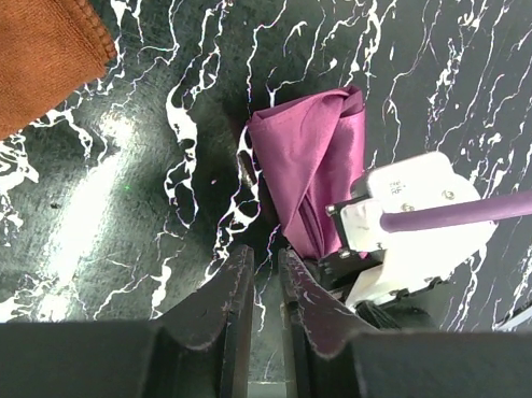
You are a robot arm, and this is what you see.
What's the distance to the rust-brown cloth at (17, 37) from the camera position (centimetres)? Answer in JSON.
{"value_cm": 18.1}
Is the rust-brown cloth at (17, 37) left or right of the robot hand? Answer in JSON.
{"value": "left"}
